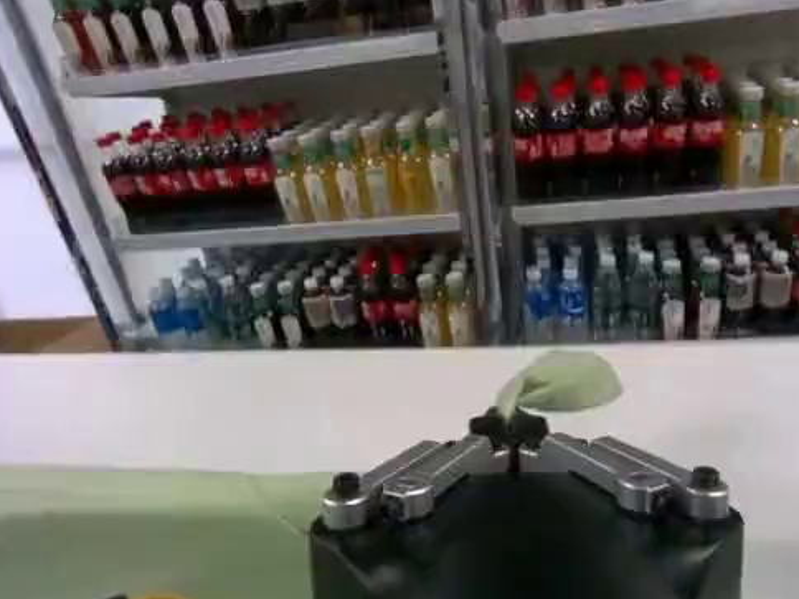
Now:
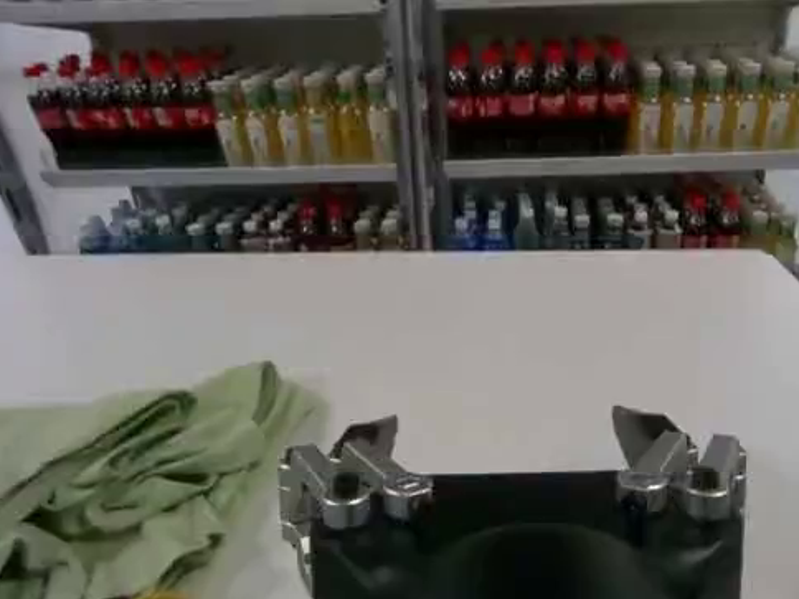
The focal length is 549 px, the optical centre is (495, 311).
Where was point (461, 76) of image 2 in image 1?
[529, 113]
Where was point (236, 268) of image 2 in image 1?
[261, 372]
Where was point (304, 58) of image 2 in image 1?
[364, 107]
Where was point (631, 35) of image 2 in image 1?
[721, 52]
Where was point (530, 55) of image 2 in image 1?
[606, 84]
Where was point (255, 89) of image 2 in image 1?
[312, 143]
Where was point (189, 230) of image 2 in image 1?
[251, 290]
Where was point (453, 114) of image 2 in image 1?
[521, 155]
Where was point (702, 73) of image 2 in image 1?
out of view
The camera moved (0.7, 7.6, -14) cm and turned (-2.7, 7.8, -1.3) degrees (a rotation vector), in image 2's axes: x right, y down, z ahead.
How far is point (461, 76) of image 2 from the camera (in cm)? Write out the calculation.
In image 1: (529, 113)
Lens distortion: small
With the camera's turn undone = (529, 113) rotated by (2.7, -7.8, 1.3) degrees = (459, 83)
Disparity in y = 83 - 76 = 7 px, too small to triangulate
Depth by eye ~ 122.6 cm
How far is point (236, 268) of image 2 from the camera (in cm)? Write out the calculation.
In image 1: (261, 372)
Lens distortion: small
With the camera's turn undone = (261, 372) rotated by (2.7, -7.8, 1.3) degrees = (167, 343)
Disparity in y = 343 - 268 = 75 px
Pixels from centre = 343 - 311 = 32 px
Depth = (focal length * move down - pixels from centre * move ahead) / disparity = (549 * 7.6 - 32 * (-14)) / 75 = (4172.4 - (-448)) / 75 = 4620.4 / 75 = 61.6 cm
